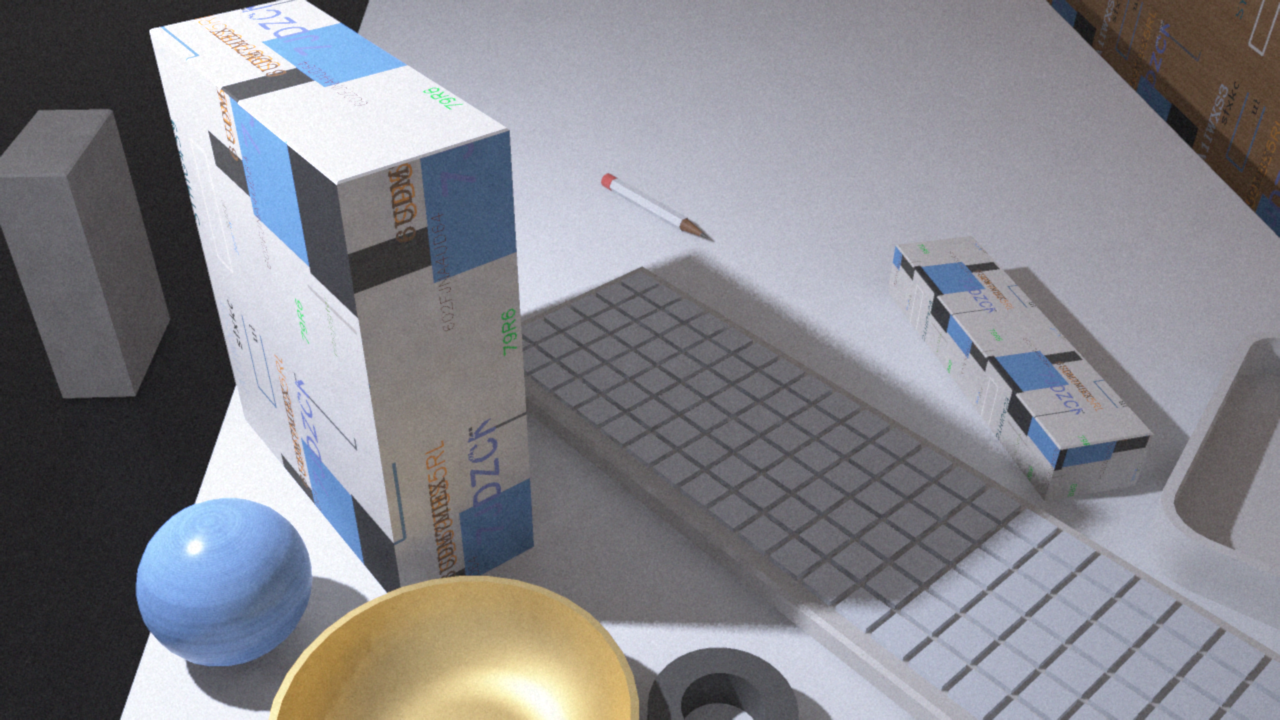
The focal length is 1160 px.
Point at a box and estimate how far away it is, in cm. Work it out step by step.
Position in the image: (1018, 370)
Edges: (972, 404), (1056, 328)
Apparent size = √((1056 − 972)² + (404 − 328)²) = 113 px
Actual size ≈ 6.0 cm
Depth = focal length × actual size / apparent size = 1160 × 6.0 / 113 = 61.6 cm
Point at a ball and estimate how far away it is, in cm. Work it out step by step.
Position in the image: (224, 582)
Edges: (137, 582), (311, 582)
Apparent size = 311 − 137 = 174 px
Actual size ≈ 6.4 cm
Depth = focal length × actual size / apparent size = 1160 × 6.4 / 174 = 42.7 cm
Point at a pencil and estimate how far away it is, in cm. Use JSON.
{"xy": [650, 205], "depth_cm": 77.5}
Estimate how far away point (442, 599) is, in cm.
47.0
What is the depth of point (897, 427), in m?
0.58
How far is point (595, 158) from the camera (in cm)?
84.5
